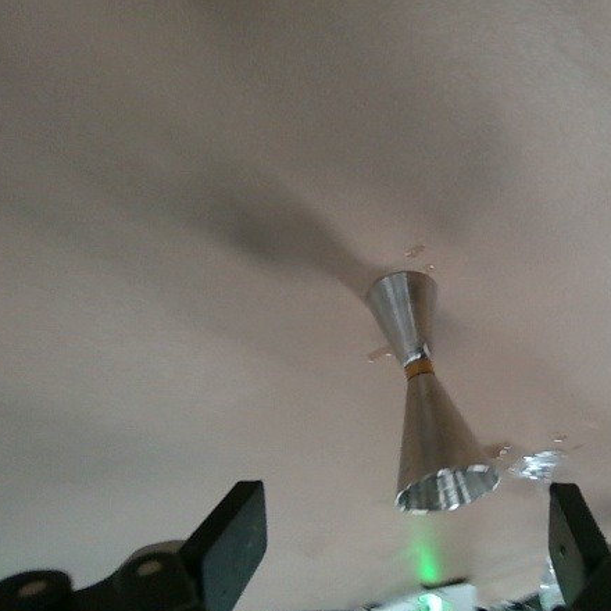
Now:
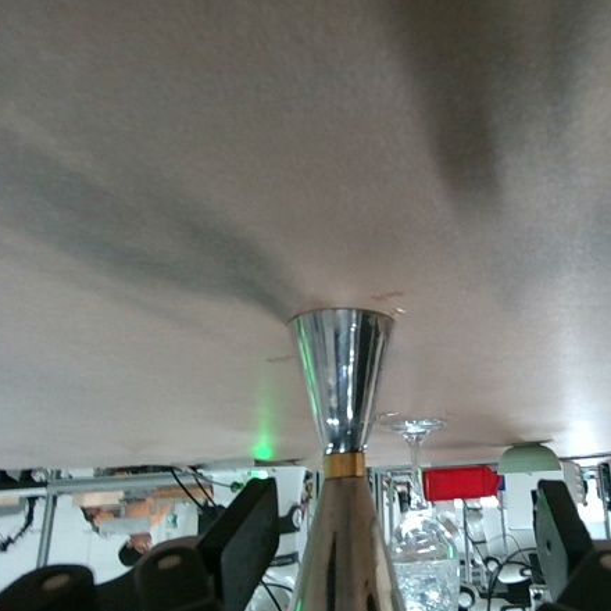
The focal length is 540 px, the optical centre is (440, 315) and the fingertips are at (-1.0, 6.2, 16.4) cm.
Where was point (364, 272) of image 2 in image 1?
[390, 228]
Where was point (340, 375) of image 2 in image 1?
[403, 314]
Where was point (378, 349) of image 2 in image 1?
[427, 296]
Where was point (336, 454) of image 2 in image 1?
[411, 362]
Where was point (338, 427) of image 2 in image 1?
[410, 350]
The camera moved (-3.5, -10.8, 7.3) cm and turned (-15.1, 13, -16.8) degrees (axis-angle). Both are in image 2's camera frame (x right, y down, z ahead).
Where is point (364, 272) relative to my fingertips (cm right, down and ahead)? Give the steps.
Same point in image 1: (390, 228)
Lens distortion: small
Without the rotation = (390, 228) rotated by (15.1, -13, 16.8) degrees = (307, 33)
Disparity in y = 33 - 272 = -239 px
Pixels from centre = 33 - 315 = -282 px
Depth = (focal length * move down - pixels from centre * move ahead) / disparity = (540 * (-10.8) - (-282) * 7.3) / (-239) = (-5832 - (-2058.6)) / (-239) = -3773.4 / (-239) = 15.8 cm
Right of the camera = (x - centre x) * depth / focal length = (364 - 440) * 15.8 / 540 = -2.2 cm
Down from the camera = (y - centre y) * depth / focal length = (272 - 315) * 15.8 / 540 = -1.3 cm
Offset = (right, down, depth) - fingertips = (-2.2, -1.3, 15.8) - (-1.0, 6.2, 16.4) = (-1.2, -7.5, -0.6) cm
Would the fingertips close on that exact spot? no
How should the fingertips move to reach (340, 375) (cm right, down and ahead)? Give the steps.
Same point in image 1: (403, 314)
Lens distortion: small
Without the rotation = (403, 314) rotated by (15.1, -13, 16.8) degrees = (297, 136)
Disparity in y = 136 - 375 = -239 px
Pixels from centre = 136 - 315 = -179 px
Depth = (focal length * move down - pixels from centre * move ahead) / disparity = (540 * (-10.8) - (-179) * 7.3) / (-239) = (-5832 - (-1306.7)) / (-239) = -4525.3 / (-239) = 18.9 cm
Right of the camera = (x - centre x) * depth / focal length = (340 - 440) * 18.9 / 540 = -3.5 cm
Down from the camera = (y - centre y) * depth / focal length = (375 - 315) * 18.9 / 540 = 2.1 cm
Offset = (right, down, depth) - fingertips = (-3.5, 2.1, 18.9) - (-1.0, 6.2, 16.4) = (-2.5, -4.1, 2.5) cm
Would the fingertips close on that exact spot? no
